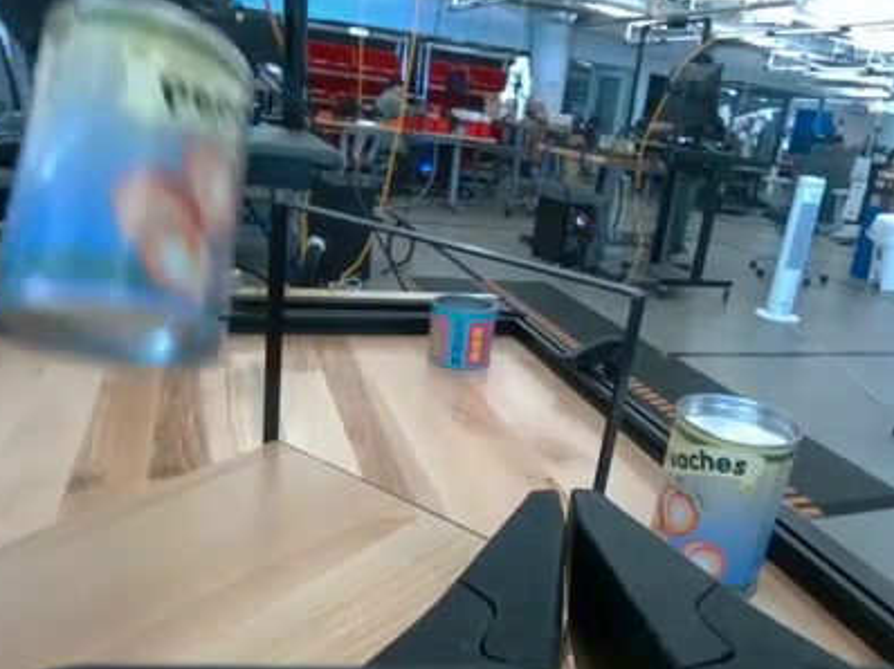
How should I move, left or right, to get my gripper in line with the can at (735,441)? Right for the can at (735,441).
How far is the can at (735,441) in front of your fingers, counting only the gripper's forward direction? Around 0.252 m to go.
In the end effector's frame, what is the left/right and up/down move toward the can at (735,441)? You'd move 0.115 m to the right and 0.097 m down.
